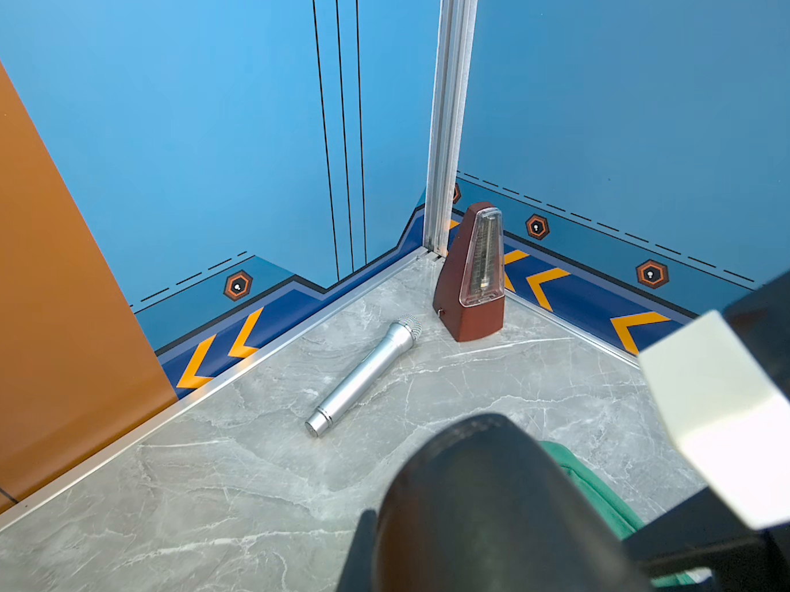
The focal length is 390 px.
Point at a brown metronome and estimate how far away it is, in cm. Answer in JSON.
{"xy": [470, 298], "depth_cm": 62.1}
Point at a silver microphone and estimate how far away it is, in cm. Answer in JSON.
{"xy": [397, 341], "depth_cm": 60.0}
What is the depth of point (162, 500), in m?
0.458
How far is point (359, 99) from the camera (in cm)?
59.3
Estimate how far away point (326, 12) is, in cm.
49.7
